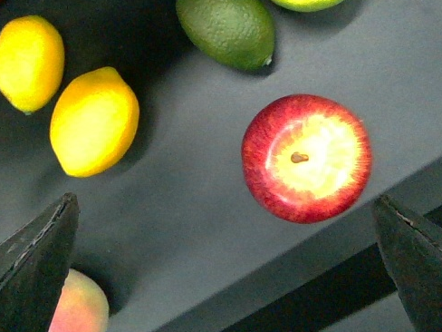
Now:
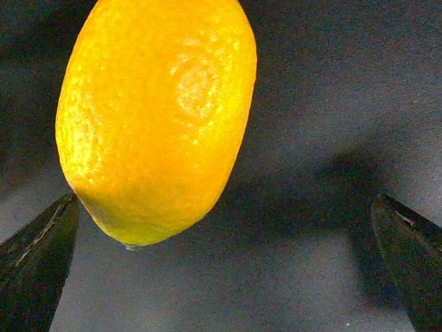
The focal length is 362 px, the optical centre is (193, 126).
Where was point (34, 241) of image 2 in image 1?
on the gripper
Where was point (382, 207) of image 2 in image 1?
on the gripper
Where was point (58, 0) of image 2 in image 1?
hidden
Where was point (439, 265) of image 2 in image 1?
on the gripper
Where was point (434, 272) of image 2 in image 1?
on the gripper
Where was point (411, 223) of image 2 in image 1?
on the gripper
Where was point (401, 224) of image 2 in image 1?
on the gripper
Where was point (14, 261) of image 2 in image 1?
on the gripper
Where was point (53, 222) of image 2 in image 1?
on the gripper
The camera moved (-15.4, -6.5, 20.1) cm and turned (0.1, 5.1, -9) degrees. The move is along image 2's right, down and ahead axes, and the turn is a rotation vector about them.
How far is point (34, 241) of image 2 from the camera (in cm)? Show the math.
Match in image 1: it moves with the camera, so can't triangulate
Depth: about 7.8 cm
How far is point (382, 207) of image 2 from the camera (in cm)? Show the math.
Match in image 1: it moves with the camera, so can't triangulate
Depth: about 9.9 cm
